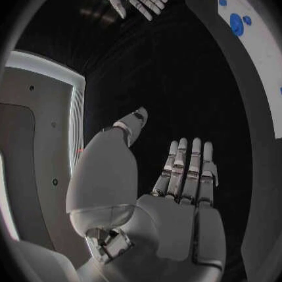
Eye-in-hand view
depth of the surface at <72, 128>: 1.107 metres
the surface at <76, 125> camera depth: 1.153 metres
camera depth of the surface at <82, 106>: 1.284 metres
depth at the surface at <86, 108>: 1.235 metres
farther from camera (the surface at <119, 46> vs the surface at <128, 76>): The surface at <119, 46>
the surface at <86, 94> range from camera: 1.304 metres
